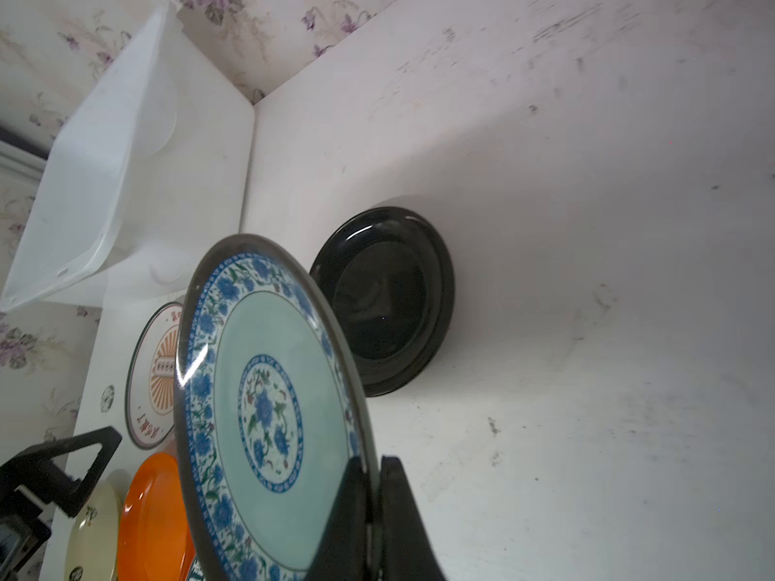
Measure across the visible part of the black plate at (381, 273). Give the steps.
Physical size ≈ 14.1 cm
Opposite edges: (357, 214), (426, 365)
Size in the image = sqrt((426 - 357)^2 + (365 - 214)^2) = 166 px
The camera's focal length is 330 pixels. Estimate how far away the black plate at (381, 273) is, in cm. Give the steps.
Depth = focal length * physical size / size in the image = 330 * 14.1 / 166 = 28.0 cm
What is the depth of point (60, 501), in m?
0.269
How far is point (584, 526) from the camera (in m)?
0.174
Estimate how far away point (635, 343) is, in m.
0.180
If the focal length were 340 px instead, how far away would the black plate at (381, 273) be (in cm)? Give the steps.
Depth = focal length * physical size / size in the image = 340 * 14.1 / 166 = 28.9 cm
